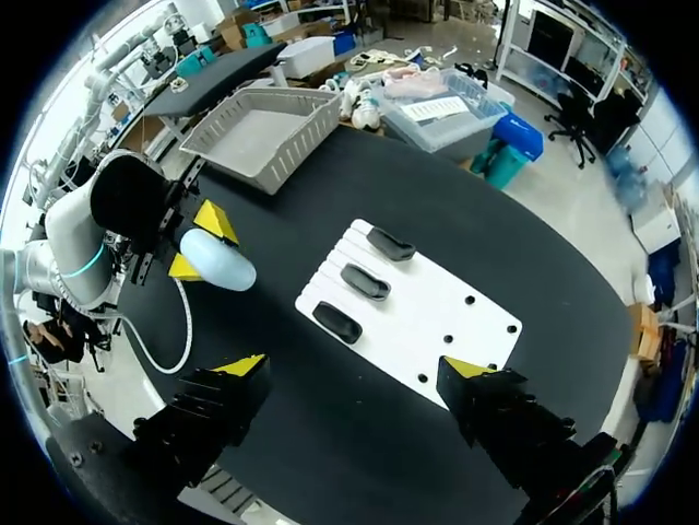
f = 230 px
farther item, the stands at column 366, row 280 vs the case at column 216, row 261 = stands
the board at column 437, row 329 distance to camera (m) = 0.28
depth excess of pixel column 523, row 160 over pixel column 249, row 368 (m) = 0.75
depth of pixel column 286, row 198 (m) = 0.38
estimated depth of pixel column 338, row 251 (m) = 0.33
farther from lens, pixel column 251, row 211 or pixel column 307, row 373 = pixel column 251, row 211
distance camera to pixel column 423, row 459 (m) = 0.24
